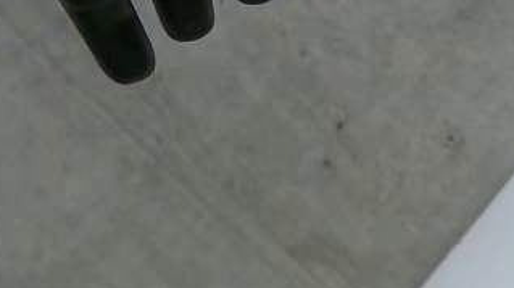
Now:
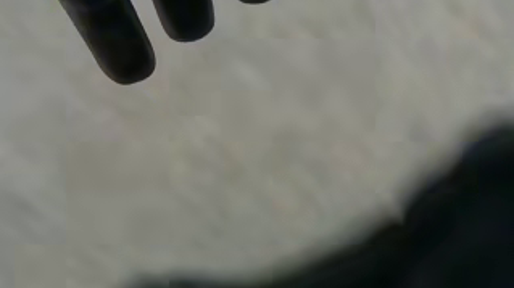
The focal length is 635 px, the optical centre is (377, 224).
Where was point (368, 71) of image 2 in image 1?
out of view
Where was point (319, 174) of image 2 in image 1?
out of view
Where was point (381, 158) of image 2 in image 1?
out of view
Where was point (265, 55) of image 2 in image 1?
out of view
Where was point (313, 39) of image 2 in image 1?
out of view
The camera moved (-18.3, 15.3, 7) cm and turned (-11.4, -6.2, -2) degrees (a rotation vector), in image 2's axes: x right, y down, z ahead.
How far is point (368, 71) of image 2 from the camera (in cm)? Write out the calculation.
Same point in image 1: out of view, so can't triangulate
Depth ≈ 49.5 cm
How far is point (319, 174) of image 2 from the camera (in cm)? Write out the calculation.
Same point in image 1: out of view, so can't triangulate
Depth ≈ 49.6 cm
